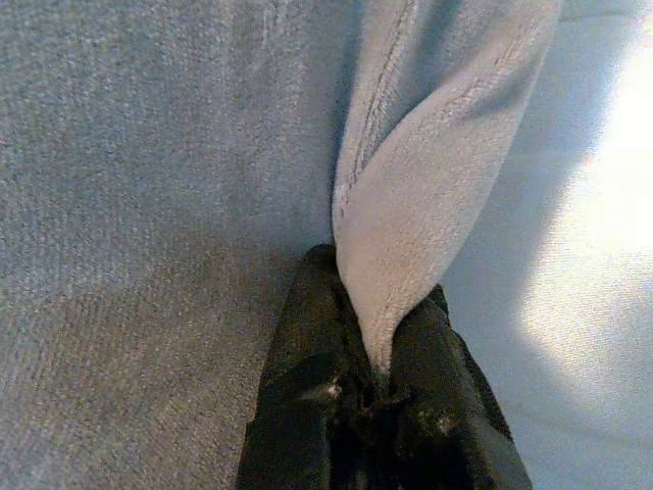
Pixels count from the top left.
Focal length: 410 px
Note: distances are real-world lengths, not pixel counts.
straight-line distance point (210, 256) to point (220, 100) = 1.1 inches
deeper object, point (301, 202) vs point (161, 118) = point (301, 202)
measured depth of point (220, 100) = 2.7 inches
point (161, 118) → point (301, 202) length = 1.3 inches
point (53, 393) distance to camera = 2.5 inches
